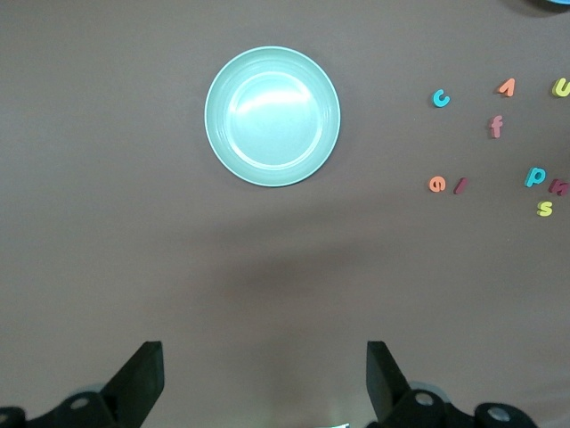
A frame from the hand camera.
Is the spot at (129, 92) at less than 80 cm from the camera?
yes
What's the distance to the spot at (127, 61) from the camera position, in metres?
0.500
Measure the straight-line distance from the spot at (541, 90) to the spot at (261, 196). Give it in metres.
0.461
